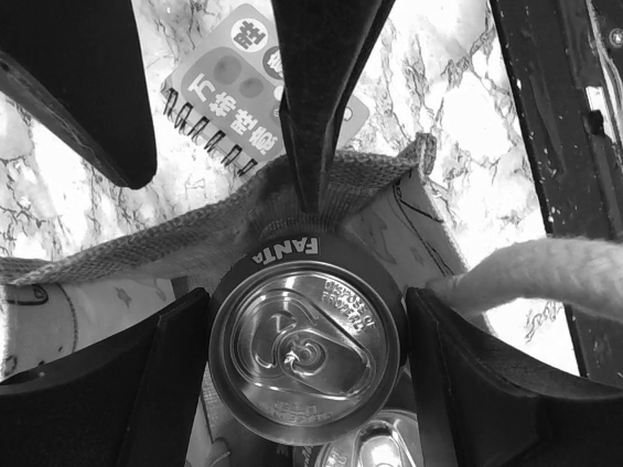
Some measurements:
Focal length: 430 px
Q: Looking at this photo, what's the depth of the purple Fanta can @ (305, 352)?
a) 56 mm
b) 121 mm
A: b) 121 mm
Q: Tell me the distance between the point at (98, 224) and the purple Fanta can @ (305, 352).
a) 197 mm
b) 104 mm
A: a) 197 mm
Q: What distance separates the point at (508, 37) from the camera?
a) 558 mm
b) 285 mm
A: b) 285 mm
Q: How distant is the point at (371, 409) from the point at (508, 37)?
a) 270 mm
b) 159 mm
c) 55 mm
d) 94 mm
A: a) 270 mm
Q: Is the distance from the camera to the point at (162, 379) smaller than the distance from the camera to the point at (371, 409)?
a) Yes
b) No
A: a) Yes
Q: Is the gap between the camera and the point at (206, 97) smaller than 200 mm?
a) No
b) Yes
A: a) No
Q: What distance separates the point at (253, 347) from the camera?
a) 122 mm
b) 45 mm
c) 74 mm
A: a) 122 mm
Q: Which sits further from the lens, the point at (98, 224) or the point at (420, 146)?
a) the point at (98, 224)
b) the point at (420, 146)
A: a) the point at (98, 224)
